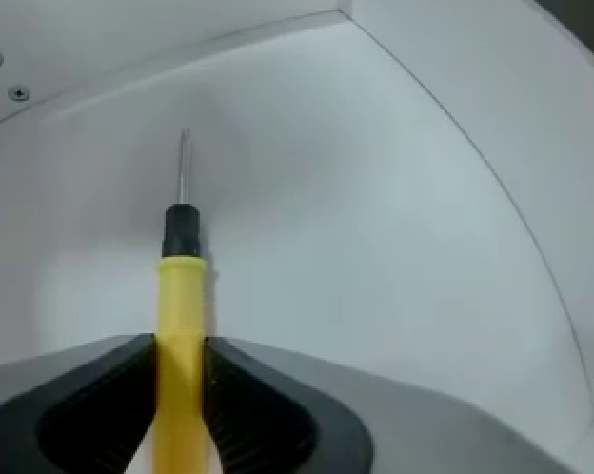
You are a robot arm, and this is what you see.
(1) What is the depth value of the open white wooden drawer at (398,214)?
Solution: ~155 millimeters.
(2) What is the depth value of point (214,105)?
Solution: ~151 millimeters.
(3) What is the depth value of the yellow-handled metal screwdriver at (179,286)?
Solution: ~104 millimeters.
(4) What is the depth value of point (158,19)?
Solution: ~132 millimeters.
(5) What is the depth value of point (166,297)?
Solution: ~102 millimeters.
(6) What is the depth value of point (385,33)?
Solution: ~178 millimeters.
